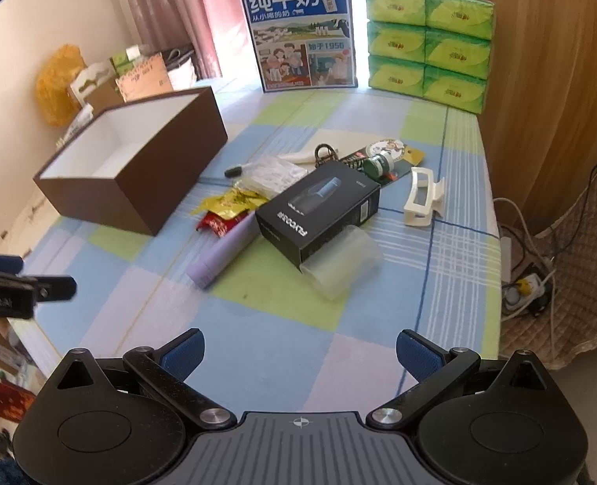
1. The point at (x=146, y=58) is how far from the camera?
It's about 121.0 cm away.
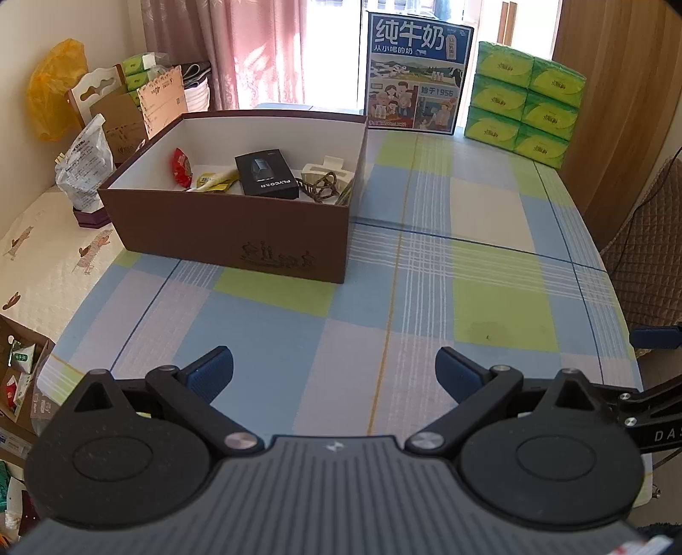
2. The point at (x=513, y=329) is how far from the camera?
It's about 34.2 cm away.
